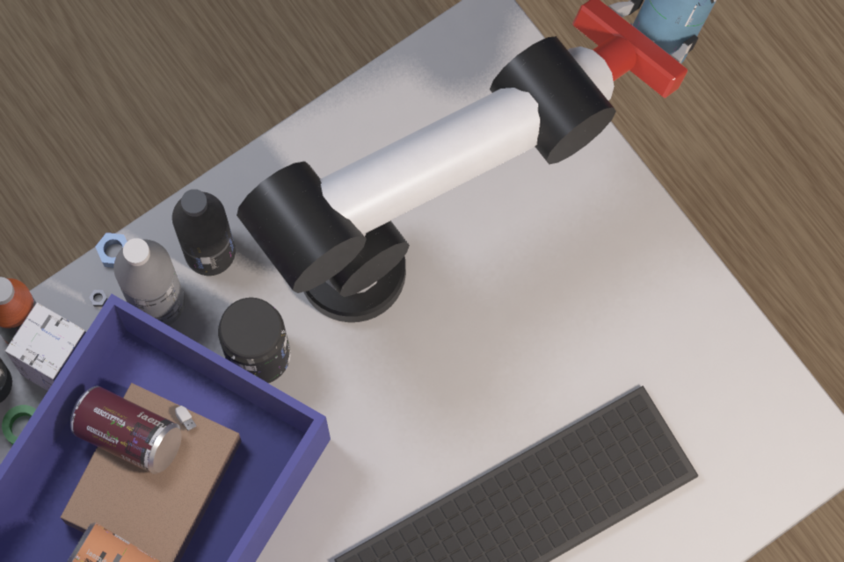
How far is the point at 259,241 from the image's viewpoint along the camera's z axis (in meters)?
2.739

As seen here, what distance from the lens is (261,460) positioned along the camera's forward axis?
2.973 m

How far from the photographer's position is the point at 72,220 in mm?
3878

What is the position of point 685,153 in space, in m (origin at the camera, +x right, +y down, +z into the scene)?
(0.422, -0.205, 3.900)

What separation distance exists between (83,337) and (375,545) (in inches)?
16.93

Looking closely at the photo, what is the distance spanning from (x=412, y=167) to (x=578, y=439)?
43.6cm

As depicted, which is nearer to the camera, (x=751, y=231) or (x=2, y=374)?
(x=2, y=374)

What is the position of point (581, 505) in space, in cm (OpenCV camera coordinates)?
(19.3, 27.1, 293.9)

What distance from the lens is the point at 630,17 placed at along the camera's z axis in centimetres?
396.7

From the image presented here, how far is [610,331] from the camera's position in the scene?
3.018 metres

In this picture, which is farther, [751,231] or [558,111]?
[751,231]

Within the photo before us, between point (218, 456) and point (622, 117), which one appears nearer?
point (218, 456)

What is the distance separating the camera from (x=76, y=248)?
3865mm

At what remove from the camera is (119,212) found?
3.881 m

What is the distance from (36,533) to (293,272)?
511 millimetres

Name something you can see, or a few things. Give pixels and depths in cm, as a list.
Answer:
- bottle [149,279]: 286.5 cm
- box [160,497]: 291.7 cm

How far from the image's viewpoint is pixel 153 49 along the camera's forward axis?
396.0cm

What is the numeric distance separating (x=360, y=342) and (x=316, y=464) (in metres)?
0.163
